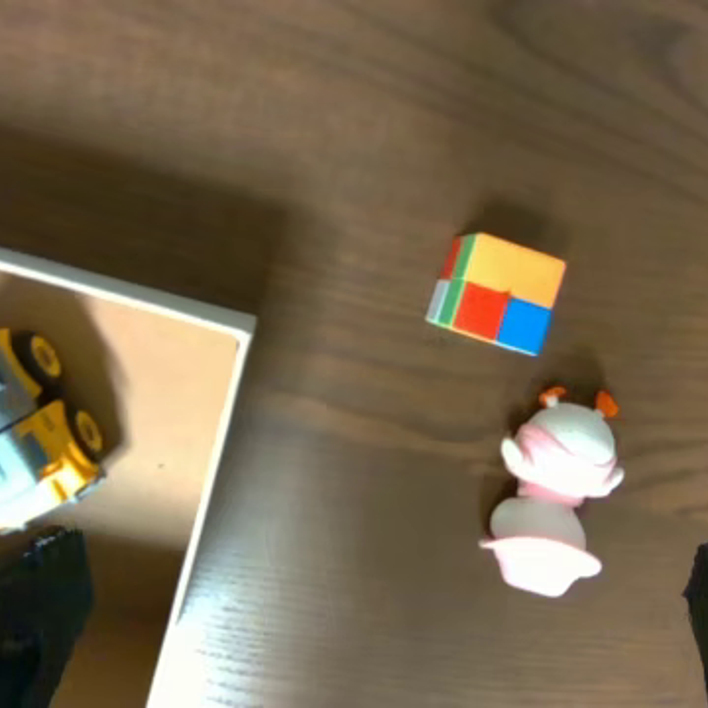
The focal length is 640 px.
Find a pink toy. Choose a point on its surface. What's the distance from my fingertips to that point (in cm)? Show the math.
Where the fingertips would meet: at (382, 585), depth ≈ 9.5 cm
Pink toy: at (561, 451), depth ≈ 34.6 cm
Ahead = object depth - fingertip depth = 34.6 - 9.5 = 25.1 cm
Right of the fingertips ≈ 9.7 cm
Down from the fingertips ≈ 1.9 cm
Straight-line distance = √(ahead² + right² + down²) = √(25.1² + 9.7² + 1.9²) = 27.0 cm
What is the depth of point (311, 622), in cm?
37.5
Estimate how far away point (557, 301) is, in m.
0.379
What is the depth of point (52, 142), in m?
0.322
